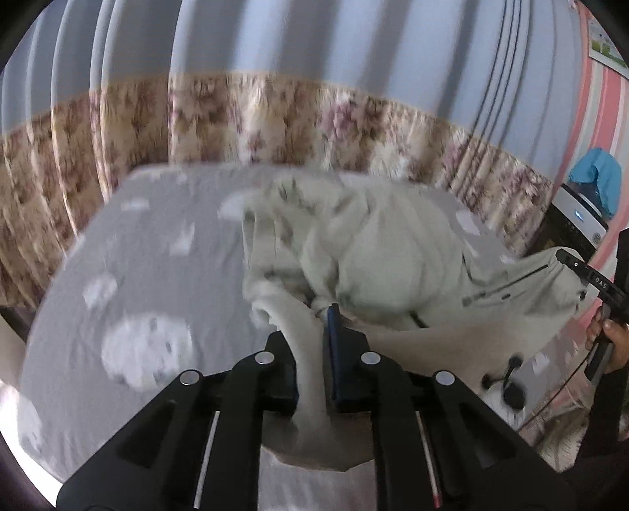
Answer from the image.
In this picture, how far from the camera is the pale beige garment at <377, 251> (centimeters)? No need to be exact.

Around 30 centimeters.

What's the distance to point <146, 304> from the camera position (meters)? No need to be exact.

It's 0.24 meters away.

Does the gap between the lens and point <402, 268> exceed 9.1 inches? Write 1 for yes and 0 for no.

1

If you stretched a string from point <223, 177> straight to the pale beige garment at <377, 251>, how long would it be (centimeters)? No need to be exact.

About 40 centimeters apart.

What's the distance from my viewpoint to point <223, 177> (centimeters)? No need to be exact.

I'd say 52 centimeters.

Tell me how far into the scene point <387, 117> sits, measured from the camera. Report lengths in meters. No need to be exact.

Roughly 0.67 meters.

